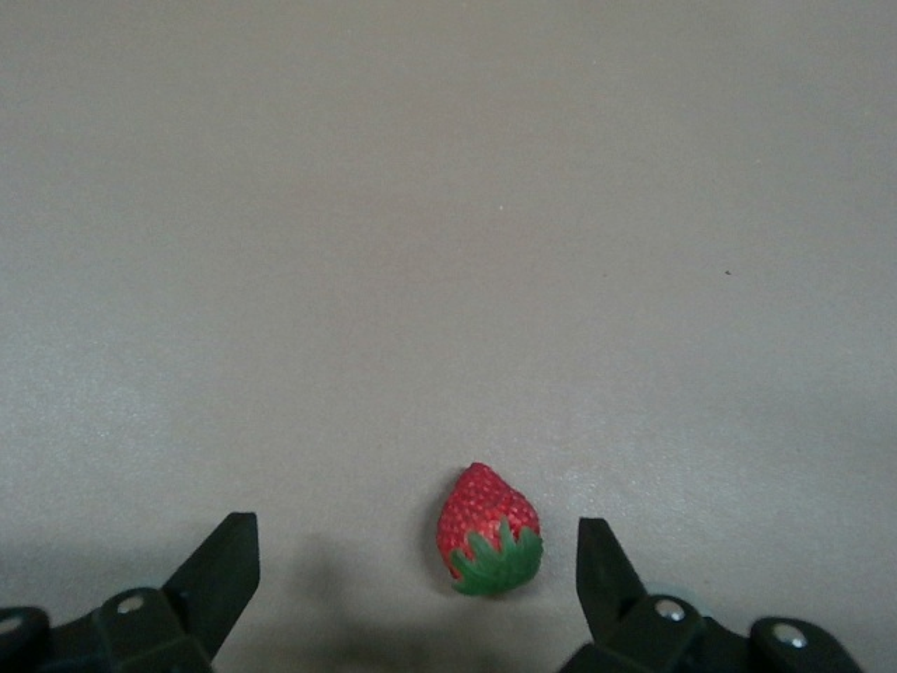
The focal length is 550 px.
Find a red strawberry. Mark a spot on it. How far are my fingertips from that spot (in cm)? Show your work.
Where the fingertips would meet: at (418, 547), depth ≈ 16.4 cm
Red strawberry: at (487, 529), depth ≈ 15.1 cm
Ahead = object depth - fingertip depth = 15.1 - 16.4 = -1.3 cm
Right of the fingertips ≈ 2.0 cm
Down from the fingertips ≈ -1.0 cm
Straight-line distance = √(ahead² + right² + down²) = √((-1.3)² + 2.0² + (-1.0)²) = 2.6 cm
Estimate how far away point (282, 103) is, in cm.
22.0
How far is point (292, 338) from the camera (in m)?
0.189
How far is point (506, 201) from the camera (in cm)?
21.8
